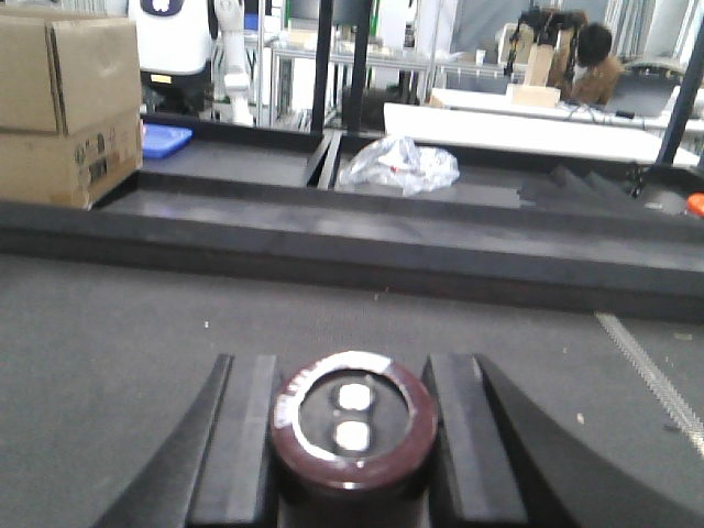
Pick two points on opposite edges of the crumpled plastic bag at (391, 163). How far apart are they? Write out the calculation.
Actual size ≈ 29.1 cm
Endpoints: (351, 159), (458, 171)
Apparent size = √((458 - 351)² + (171 - 159)²) = 108 px
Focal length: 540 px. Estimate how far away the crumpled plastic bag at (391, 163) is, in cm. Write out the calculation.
Depth = focal length · actual size / apparent size = 540 · 29.1 / 108 = 145.5 cm
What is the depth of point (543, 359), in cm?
61.4
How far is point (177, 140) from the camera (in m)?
1.56
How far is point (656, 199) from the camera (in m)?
1.58
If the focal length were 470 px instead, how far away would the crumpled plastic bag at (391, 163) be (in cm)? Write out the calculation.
Depth = focal length · actual size / apparent size = 470 · 29.1 / 108 = 126.6 cm
